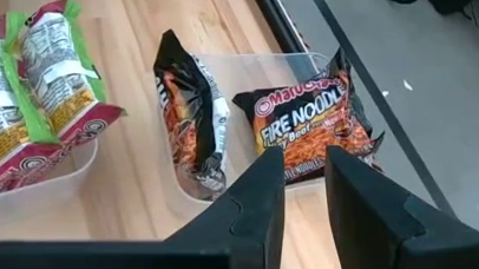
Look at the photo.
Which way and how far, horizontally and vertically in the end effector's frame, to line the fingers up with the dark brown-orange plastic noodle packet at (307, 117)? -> right: 0.022 m, down: 0.097 m
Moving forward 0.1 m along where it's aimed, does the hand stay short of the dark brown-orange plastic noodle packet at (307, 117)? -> yes
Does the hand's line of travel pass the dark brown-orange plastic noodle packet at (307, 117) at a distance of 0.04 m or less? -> no
